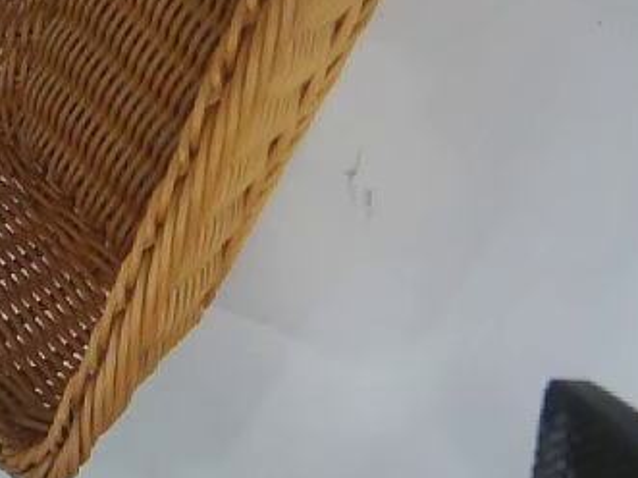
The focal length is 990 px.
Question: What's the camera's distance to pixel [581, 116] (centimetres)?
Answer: ~27.0 cm.

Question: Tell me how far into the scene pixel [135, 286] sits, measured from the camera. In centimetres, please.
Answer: ~25.7 cm.

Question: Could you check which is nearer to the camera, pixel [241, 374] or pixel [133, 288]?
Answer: Pixel [133, 288].

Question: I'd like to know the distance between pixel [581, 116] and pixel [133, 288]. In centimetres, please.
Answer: ~12.6 cm.

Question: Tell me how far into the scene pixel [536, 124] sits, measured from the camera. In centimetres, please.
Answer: ~27.8 cm.

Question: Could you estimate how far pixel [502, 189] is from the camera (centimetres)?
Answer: ~28.8 cm.

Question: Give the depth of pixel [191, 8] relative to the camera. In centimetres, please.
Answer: ~33.6 cm.

